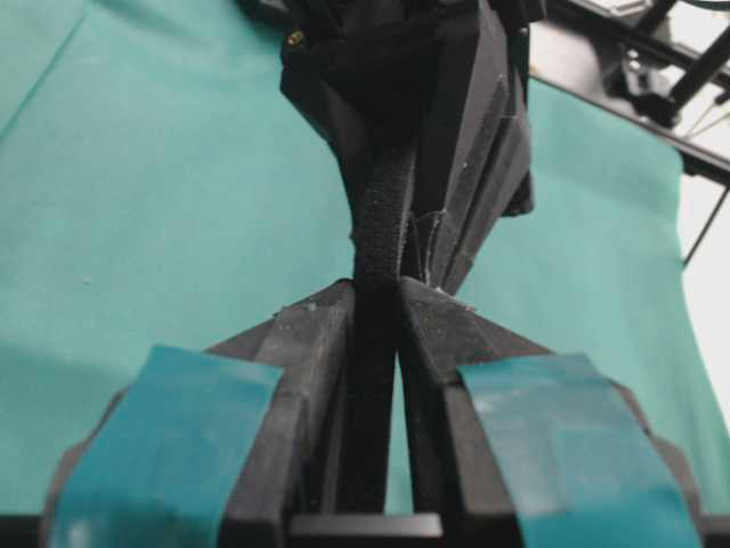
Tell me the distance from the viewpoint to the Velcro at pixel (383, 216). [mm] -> The Velcro at pixel (383, 216) sits about 164 mm away.
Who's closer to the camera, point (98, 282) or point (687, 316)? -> Point (98, 282) is nearer the lens.
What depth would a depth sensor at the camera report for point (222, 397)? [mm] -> Depth: 78 mm.
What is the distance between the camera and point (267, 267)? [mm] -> Depth: 408 mm.
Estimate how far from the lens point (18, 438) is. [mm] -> Roughly 304 mm from the viewpoint.
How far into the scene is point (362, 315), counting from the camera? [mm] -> Estimated at 157 mm.
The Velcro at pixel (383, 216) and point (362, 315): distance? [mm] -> It's about 24 mm.
